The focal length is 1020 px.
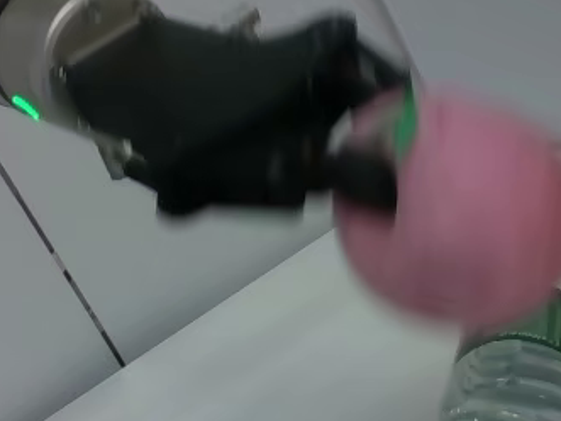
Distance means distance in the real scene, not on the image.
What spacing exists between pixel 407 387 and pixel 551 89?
0.325 metres

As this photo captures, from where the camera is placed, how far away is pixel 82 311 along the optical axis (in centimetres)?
85.2

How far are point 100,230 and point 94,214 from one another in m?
0.014

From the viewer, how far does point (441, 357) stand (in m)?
0.572

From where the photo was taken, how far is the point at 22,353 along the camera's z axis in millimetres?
828

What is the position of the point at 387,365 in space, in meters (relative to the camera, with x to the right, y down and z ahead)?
(0.062, 0.091, 0.597)

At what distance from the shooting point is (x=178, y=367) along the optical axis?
77.9 centimetres

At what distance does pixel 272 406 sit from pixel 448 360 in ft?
0.393

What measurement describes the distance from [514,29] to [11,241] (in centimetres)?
42.4

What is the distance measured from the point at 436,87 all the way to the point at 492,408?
56.4 cm

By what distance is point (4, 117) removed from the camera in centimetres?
81.3

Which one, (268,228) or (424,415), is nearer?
(424,415)

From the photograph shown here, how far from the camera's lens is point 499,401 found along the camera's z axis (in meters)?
0.387

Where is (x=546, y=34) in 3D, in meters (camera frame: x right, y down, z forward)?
(0.192, -0.126, 0.762)

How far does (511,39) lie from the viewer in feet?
2.617

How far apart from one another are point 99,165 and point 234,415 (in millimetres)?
289

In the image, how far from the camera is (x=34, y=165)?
2.709 ft

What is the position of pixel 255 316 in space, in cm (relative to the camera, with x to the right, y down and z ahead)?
(-2.0, 8.3, 80.1)

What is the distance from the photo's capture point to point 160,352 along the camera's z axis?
838 millimetres
